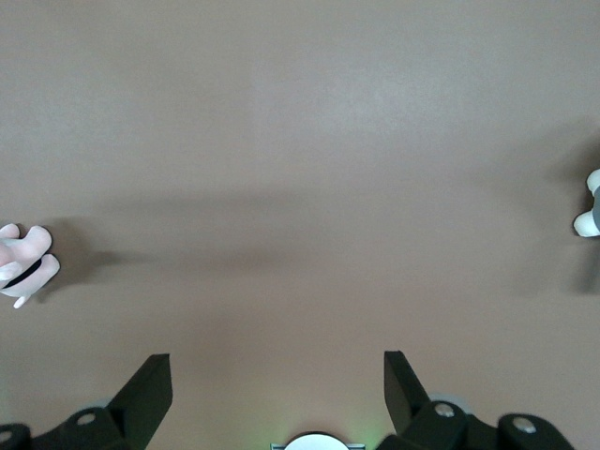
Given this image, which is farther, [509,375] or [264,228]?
[509,375]

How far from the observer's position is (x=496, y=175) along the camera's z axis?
0.580 m

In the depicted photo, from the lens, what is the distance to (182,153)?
0.591 m

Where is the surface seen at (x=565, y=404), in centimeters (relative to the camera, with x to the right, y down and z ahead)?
(48.9, 33.1, 66.8)

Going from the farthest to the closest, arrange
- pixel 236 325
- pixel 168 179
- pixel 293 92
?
pixel 236 325 > pixel 168 179 > pixel 293 92

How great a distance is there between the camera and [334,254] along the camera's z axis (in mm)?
620

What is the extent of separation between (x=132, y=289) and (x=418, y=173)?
53.4cm

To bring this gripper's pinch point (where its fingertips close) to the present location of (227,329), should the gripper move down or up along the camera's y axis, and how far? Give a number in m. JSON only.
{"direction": "down", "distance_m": 0.128}

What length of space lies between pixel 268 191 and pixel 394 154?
211mm

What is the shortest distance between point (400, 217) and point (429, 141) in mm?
129

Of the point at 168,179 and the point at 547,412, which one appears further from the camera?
the point at 547,412

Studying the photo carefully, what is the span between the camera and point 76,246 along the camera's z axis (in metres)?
0.634

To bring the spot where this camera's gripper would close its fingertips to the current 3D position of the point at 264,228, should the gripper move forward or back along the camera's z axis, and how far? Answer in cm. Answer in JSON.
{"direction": "forward", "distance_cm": 45.0}

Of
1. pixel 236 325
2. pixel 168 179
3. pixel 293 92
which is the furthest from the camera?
pixel 236 325

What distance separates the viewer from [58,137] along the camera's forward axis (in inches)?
23.32

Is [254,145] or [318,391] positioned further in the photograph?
[318,391]

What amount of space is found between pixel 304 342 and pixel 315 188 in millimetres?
281

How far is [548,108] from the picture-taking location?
1.818ft

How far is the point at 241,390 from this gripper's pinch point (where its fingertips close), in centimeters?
59.0

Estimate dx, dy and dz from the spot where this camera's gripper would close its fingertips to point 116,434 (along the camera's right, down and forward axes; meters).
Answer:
(-0.038, -0.005, -0.070)

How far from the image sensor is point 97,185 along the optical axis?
60.8 centimetres

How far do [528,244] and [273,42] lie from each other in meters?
0.527

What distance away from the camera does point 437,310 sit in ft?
2.086

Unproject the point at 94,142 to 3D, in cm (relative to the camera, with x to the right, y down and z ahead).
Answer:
(-34.2, -13.8, 59.2)

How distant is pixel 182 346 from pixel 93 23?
556mm

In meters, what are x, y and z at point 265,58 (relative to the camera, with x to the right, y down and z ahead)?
(-0.056, -0.258, 0.554)

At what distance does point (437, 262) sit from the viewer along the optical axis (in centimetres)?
61.6
